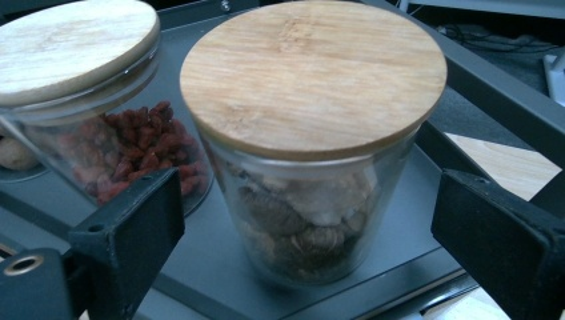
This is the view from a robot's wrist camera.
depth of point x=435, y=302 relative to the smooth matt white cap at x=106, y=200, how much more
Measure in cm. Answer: I can't find the smooth matt white cap in this picture.
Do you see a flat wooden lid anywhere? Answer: yes
